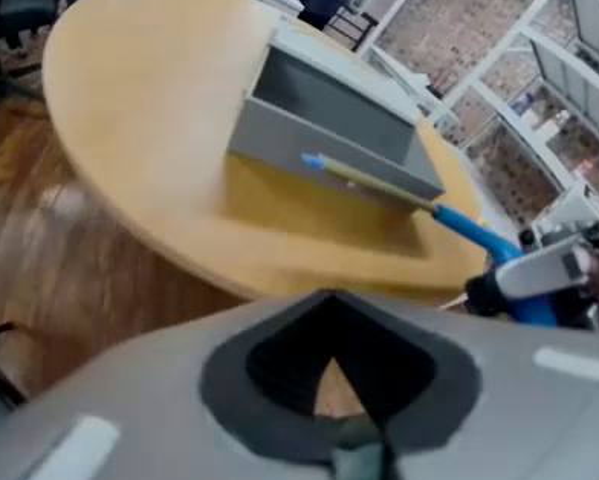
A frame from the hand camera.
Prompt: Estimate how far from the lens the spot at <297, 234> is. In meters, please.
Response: Approximately 0.194 m.

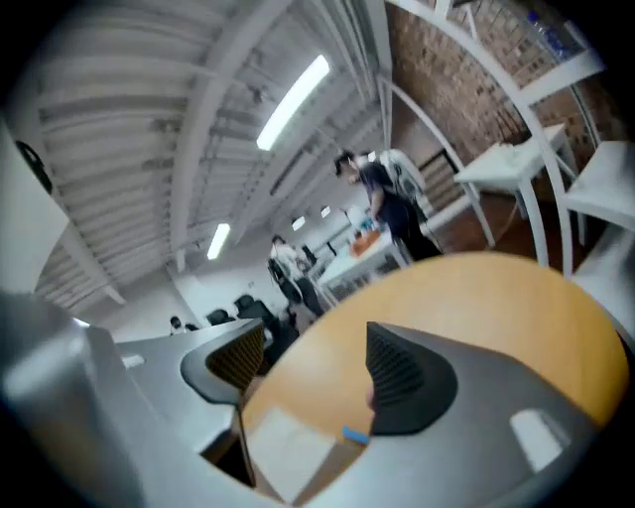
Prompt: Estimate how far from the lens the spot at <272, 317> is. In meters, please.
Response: Approximately 1.624 m.

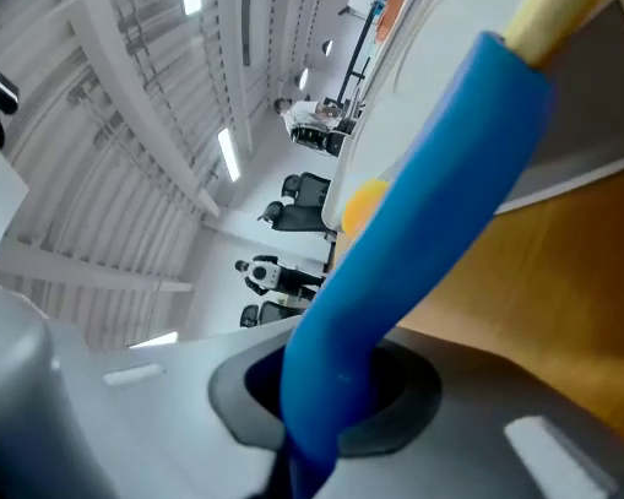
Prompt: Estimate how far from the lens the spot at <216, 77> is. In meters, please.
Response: Approximately 1.950 m.

